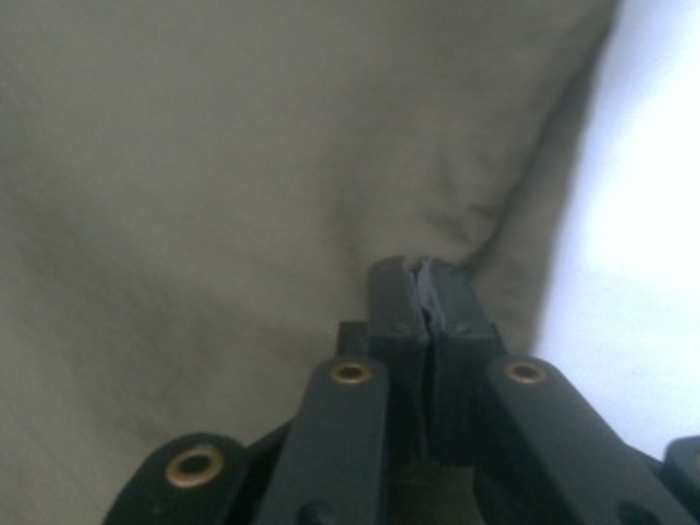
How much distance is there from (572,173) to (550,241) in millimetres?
16

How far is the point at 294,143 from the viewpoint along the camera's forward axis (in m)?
0.133

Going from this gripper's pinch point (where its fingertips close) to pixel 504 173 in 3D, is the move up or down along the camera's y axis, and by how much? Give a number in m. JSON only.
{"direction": "up", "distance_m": 0.026}

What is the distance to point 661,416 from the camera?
10.5 centimetres

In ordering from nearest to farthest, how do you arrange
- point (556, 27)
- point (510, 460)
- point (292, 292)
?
point (510, 460) → point (556, 27) → point (292, 292)

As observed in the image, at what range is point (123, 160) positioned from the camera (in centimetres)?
14.6

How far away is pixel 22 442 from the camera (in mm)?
141

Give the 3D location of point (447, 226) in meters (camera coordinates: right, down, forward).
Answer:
(0.022, -0.008, 0.107)

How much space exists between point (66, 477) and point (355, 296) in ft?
0.327

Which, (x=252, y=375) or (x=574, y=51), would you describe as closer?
(x=574, y=51)

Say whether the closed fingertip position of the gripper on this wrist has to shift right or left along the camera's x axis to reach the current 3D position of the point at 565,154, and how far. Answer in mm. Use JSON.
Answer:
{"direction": "right", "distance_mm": 34}

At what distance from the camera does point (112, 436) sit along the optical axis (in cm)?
13.8

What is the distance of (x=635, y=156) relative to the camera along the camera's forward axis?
114 millimetres

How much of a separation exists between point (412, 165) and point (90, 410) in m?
0.114

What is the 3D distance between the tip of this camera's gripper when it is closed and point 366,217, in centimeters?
2.2

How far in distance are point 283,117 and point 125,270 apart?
0.211 ft

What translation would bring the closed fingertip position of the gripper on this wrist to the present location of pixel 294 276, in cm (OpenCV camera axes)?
(-2.8, -0.3, 1.4)

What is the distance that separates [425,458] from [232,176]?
93mm

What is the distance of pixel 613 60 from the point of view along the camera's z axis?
0.338 ft

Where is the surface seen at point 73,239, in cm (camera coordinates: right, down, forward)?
(-8.4, -0.7, 14.7)

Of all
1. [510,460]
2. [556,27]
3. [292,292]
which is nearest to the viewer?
[510,460]

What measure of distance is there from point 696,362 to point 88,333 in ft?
0.541

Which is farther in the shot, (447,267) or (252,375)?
(252,375)

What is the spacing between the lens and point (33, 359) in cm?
14.3

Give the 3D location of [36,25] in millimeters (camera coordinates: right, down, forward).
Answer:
(-100, -76, 155)

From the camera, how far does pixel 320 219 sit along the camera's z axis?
127 mm

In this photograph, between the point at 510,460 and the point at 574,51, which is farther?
the point at 574,51
